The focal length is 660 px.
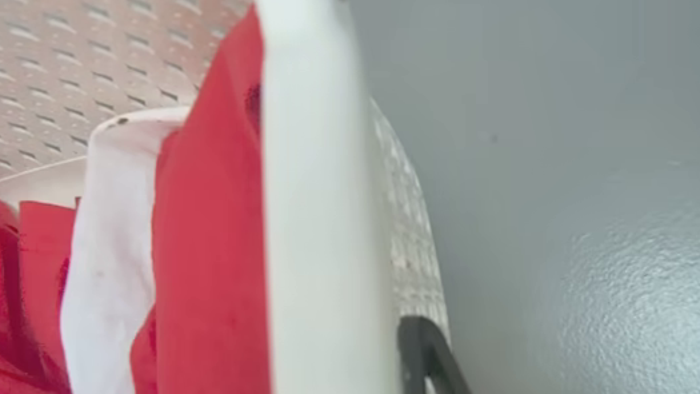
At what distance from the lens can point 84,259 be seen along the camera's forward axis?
178 millimetres

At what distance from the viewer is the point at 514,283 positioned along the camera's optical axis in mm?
227

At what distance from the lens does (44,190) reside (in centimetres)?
22.2

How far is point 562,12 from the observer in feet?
0.81

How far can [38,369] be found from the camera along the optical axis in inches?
7.45

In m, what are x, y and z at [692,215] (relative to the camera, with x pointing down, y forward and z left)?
(0.007, 0.231, -0.121)

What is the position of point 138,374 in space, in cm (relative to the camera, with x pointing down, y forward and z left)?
(4.4, 15.6, 5.2)

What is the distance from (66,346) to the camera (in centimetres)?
17.1

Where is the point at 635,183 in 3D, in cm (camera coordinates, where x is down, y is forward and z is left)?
(-0.4, 23.5, -10.2)

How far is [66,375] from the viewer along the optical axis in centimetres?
18.4

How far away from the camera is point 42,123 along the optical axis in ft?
0.68

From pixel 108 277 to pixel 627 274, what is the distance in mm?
174

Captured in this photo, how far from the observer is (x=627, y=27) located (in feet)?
0.81
